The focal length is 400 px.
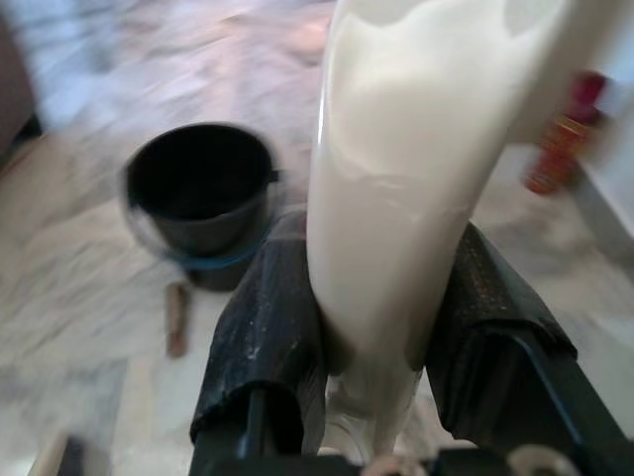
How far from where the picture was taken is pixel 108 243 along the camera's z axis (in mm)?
976

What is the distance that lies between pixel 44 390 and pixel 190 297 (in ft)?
1.075

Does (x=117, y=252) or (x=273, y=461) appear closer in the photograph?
(x=273, y=461)

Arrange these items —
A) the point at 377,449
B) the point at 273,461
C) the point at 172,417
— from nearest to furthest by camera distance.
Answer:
the point at 273,461, the point at 377,449, the point at 172,417

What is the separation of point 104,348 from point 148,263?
0.685ft

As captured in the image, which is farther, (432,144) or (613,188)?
(613,188)

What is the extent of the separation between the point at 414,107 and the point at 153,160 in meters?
0.826

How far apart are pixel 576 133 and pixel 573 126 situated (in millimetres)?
18

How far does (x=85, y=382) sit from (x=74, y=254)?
31.7cm

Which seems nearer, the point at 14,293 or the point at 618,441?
the point at 618,441

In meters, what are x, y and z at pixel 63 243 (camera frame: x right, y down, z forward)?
(-0.626, 0.023, 0.973)

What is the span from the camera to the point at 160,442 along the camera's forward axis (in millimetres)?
728

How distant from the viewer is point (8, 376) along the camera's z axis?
0.805 metres

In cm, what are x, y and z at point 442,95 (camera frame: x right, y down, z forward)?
(2.3, -2.6, 7.6)

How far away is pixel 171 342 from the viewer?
81.8cm

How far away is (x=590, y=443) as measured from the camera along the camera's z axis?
0.070 m

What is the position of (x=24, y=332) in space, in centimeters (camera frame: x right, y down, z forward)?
(-62.9, 21.0, 84.7)

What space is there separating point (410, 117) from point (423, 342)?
0.142ft

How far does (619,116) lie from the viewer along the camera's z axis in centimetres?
95.9

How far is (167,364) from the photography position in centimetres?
81.2

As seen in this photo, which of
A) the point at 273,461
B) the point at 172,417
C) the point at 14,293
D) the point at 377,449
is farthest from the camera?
the point at 14,293

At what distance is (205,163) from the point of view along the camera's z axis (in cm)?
89.8

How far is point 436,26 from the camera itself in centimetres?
7.3
